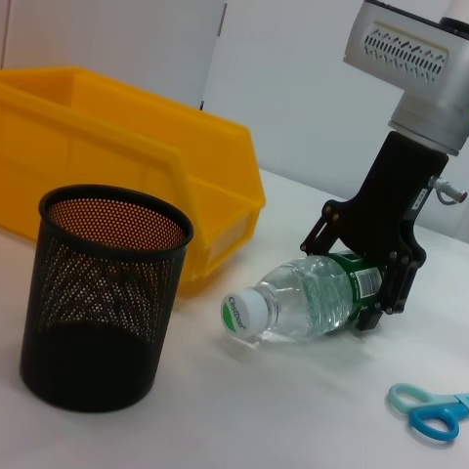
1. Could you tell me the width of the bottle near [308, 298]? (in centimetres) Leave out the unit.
6.1
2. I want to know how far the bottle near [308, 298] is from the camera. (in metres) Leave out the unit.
0.435
